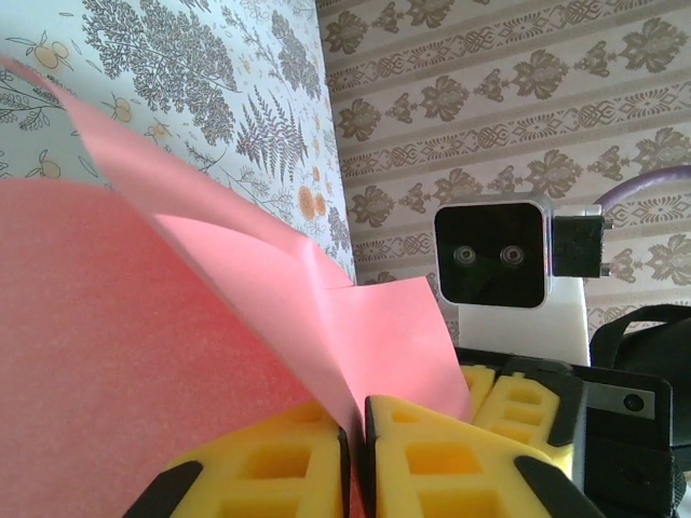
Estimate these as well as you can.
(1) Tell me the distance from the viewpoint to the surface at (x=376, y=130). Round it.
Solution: 67 cm, roughly.
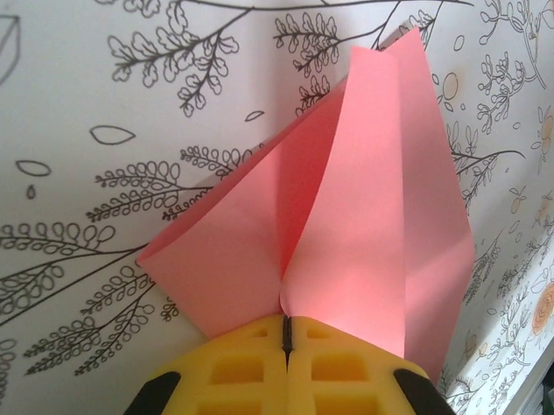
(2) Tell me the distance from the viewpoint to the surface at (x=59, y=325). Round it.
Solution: 6 cm, roughly.
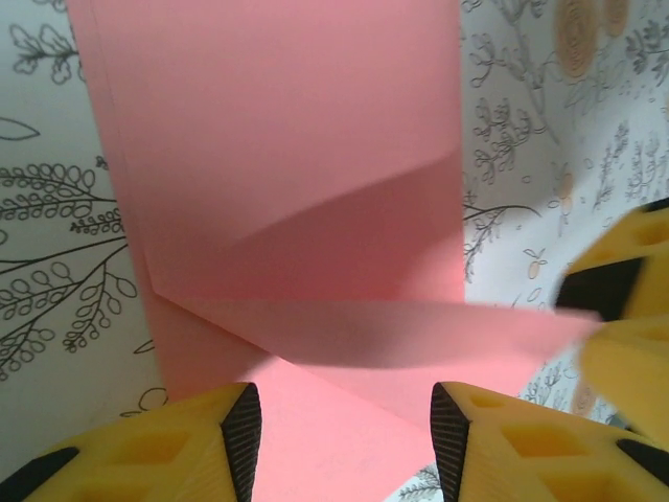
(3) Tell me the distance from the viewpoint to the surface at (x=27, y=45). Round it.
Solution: 7 cm, roughly.
